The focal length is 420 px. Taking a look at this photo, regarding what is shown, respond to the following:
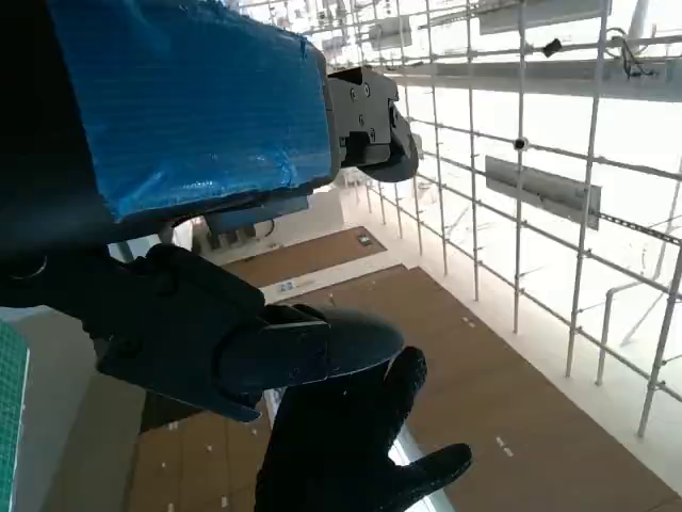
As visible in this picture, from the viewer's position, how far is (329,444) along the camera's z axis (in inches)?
9.44

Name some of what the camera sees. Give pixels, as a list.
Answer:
- blue tape (192,100)
